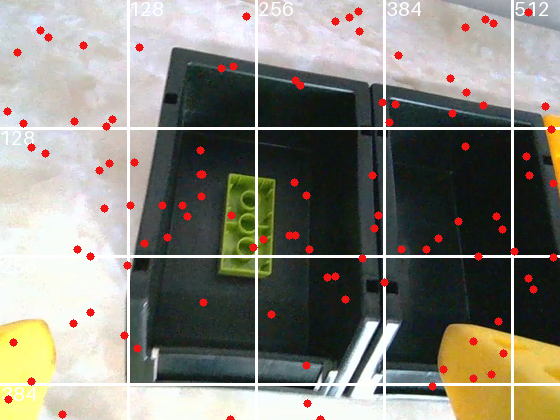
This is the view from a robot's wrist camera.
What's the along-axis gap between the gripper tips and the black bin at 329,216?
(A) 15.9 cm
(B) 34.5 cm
(A)
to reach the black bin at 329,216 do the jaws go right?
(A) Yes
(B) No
(A)
